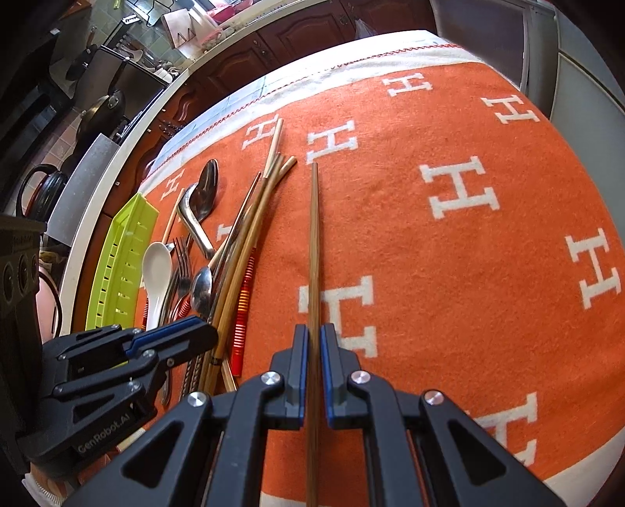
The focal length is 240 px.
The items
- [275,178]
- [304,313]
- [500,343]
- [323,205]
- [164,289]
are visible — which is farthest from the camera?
[164,289]

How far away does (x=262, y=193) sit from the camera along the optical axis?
0.180 m

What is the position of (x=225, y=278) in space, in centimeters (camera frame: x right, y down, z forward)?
(-6.3, 0.7, 16.2)

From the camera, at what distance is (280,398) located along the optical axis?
73 millimetres

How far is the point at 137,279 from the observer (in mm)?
250

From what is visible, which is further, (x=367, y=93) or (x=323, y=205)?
(x=367, y=93)

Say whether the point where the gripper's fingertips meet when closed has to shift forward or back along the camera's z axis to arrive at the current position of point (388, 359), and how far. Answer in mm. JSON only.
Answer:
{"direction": "back", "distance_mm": 19}

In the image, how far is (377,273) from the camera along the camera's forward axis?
5.10 inches

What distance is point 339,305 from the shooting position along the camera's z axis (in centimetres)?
13.2

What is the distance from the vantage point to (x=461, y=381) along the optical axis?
0.090 m

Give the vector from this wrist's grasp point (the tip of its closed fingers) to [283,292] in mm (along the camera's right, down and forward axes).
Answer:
(-21, -21, 23)

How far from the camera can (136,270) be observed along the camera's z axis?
0.250 m

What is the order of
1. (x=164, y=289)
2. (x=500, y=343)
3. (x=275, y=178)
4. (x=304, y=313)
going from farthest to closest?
(x=164, y=289)
(x=275, y=178)
(x=304, y=313)
(x=500, y=343)

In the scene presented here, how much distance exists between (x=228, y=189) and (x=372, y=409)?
0.228m

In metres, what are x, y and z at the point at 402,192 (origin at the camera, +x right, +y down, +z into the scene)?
(0.057, -0.049, 0.140)

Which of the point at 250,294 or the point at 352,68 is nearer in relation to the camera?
the point at 250,294

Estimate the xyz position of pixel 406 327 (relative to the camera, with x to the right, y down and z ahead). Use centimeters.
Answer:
(4.7, 3.0, 11.3)

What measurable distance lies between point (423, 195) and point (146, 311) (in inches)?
11.11

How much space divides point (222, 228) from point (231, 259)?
53 millimetres

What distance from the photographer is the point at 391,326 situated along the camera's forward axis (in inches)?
4.56

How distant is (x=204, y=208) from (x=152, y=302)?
11.3cm

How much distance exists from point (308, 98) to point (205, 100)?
3.058ft

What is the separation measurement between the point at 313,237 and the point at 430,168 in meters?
0.093

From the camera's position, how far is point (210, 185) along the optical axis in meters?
0.215

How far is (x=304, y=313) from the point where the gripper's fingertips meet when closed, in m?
0.016

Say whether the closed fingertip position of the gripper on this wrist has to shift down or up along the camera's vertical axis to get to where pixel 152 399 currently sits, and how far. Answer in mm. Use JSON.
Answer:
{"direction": "down", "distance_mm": 23}

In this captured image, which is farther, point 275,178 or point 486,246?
point 275,178
